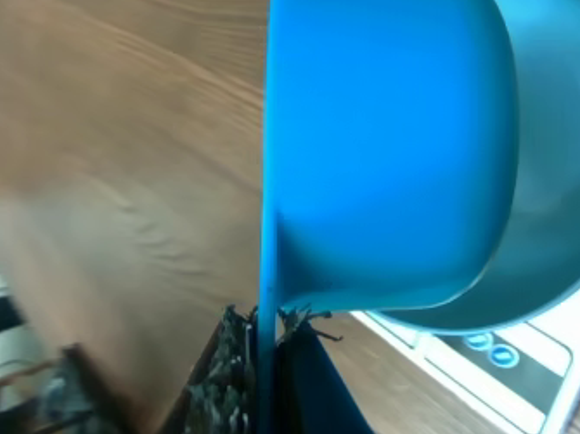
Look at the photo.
Input: Quick sanity check: is the small blue scoop at pixel (388, 128) closer than 0.082 metres to the end effector tips?
A) Yes
B) No
Output: A)
